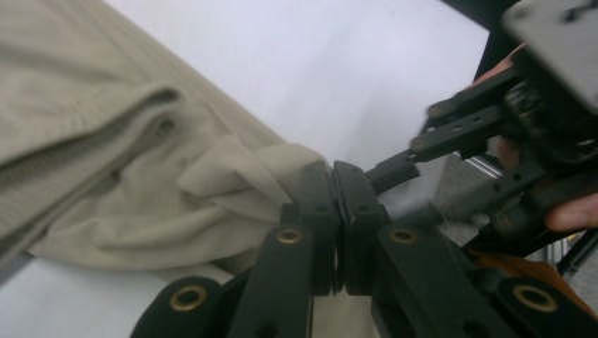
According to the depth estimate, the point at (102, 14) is 9 inches from the camera.
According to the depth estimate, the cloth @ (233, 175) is 4 inches from the camera.
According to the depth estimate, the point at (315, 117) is 9 inches from the camera.
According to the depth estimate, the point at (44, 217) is 6 inches from the camera.
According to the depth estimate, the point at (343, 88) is 10 inches from the camera.
